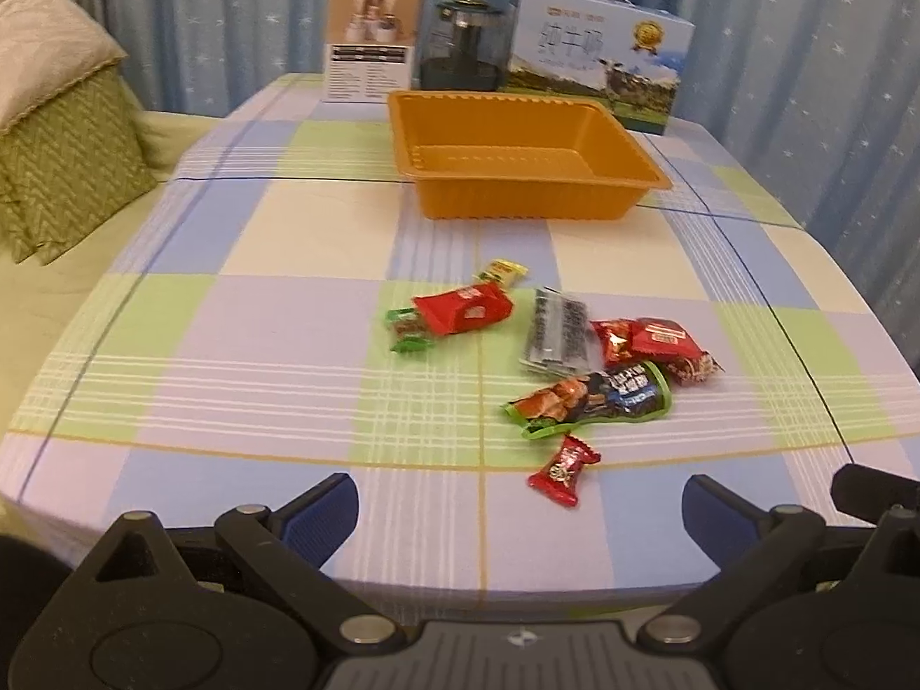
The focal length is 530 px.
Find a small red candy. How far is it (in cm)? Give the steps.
Position in the image: (565, 471)
Edges: (549, 498), (584, 441)
Apparent size = sqrt((584 - 549)^2 + (498 - 441)^2) = 67 px
Actual size: about 3.9 cm
Distance = focal length * actual size / apparent size = 530 * 3.9 / 67 = 30.9 cm
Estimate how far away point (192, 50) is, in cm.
97.7
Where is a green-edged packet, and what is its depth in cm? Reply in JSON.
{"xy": [591, 401], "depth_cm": 32.8}
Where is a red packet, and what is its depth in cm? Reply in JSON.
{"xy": [465, 310], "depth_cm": 36.9}
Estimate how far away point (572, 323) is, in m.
0.38
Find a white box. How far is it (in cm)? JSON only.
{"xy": [374, 42], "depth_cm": 63.4}
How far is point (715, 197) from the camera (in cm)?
64.2
